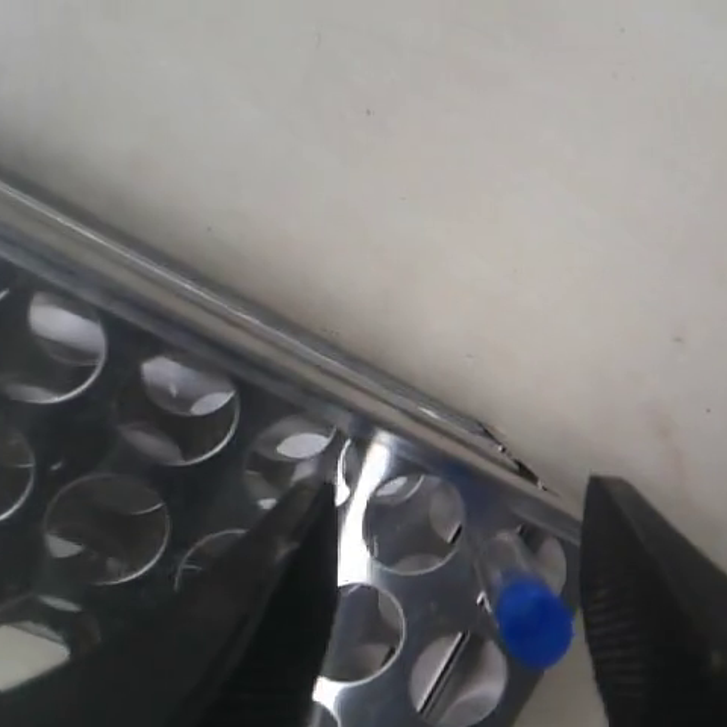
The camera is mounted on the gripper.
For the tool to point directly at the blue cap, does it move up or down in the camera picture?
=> down
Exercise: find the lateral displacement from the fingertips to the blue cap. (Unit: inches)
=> 0.5in to the right
